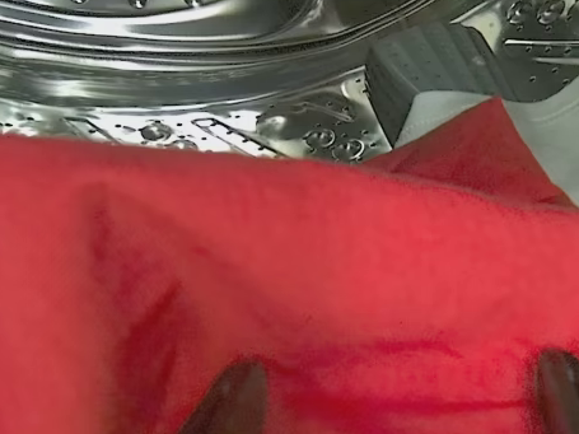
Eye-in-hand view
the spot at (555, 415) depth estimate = 87 mm
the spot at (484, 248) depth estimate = 97 mm
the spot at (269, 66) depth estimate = 363 mm
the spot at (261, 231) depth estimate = 97 mm
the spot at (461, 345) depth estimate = 100 mm
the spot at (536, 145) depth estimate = 211 mm
